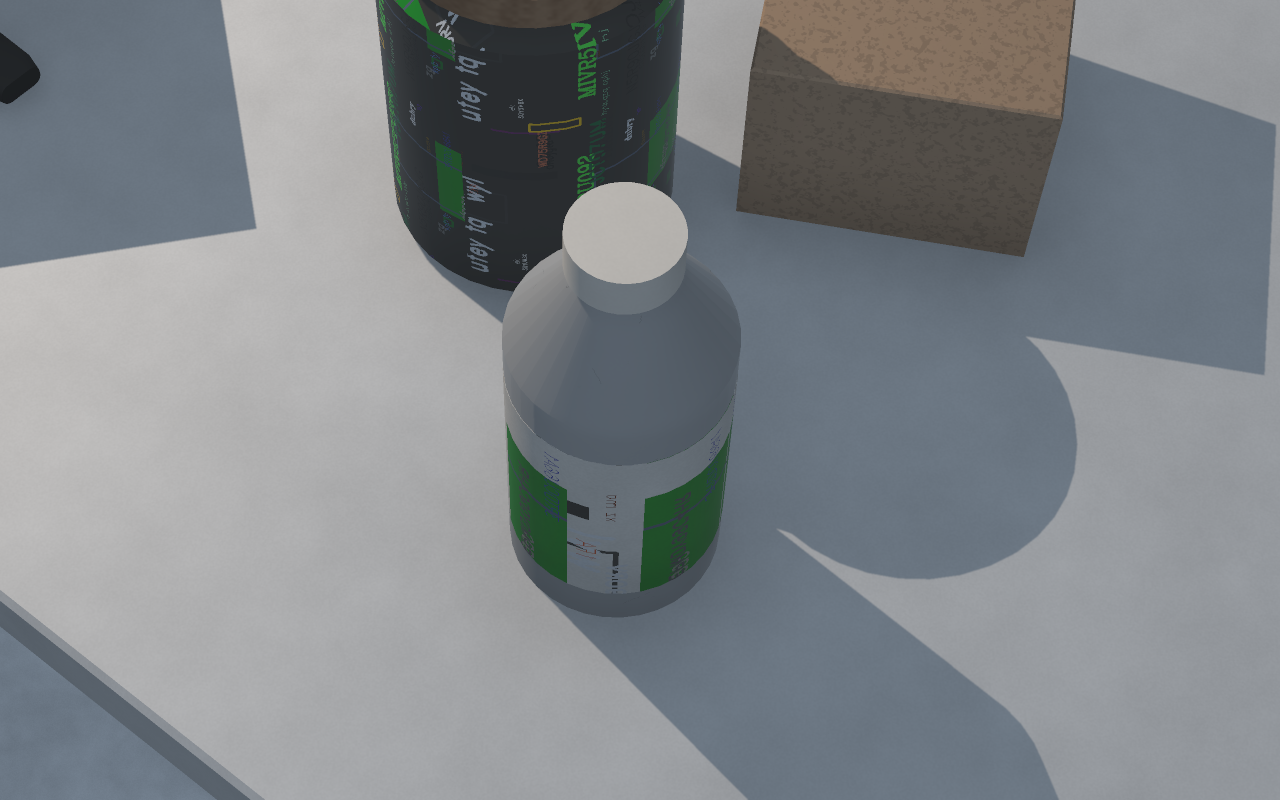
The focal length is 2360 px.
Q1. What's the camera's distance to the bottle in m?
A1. 0.582 metres.

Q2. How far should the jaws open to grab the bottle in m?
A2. 0.059 metres.

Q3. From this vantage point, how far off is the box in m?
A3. 0.692 metres.

